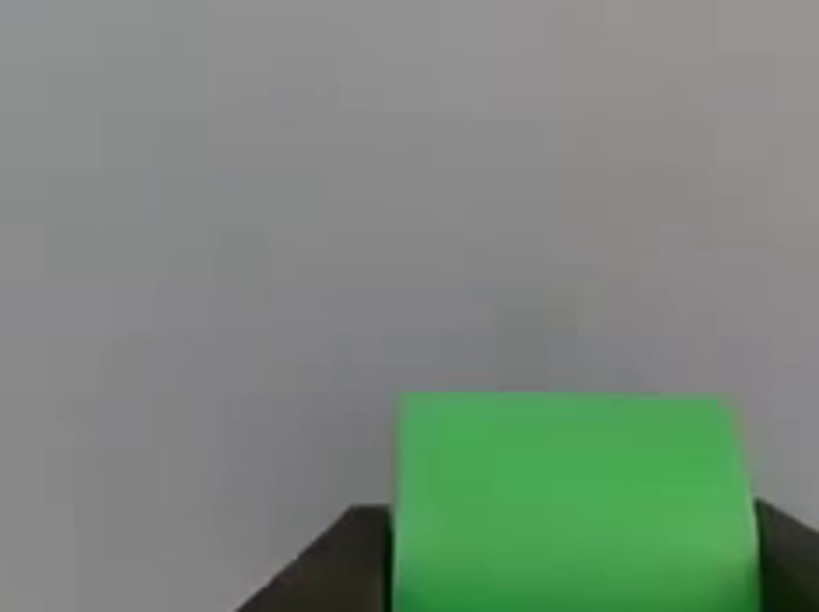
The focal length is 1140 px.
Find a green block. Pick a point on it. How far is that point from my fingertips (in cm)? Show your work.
Where the fingertips would meet: pixel (551, 548), depth ≈ 10.9 cm
Green block: pixel (572, 536), depth ≈ 8.6 cm
Ahead = object depth - fingertip depth = 8.6 - 10.9 = -2.3 cm
Right of the fingertips ≈ -0.1 cm
Down from the fingertips ≈ -0.5 cm
Distance = sqrt(ahead^2 + right^2 + down^2) = sqrt((-2.3)^2 + (-0.1)^2 + (-0.5)^2) = 2.4 cm
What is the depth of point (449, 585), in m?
0.086
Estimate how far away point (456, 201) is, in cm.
11.7
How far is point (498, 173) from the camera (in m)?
0.117
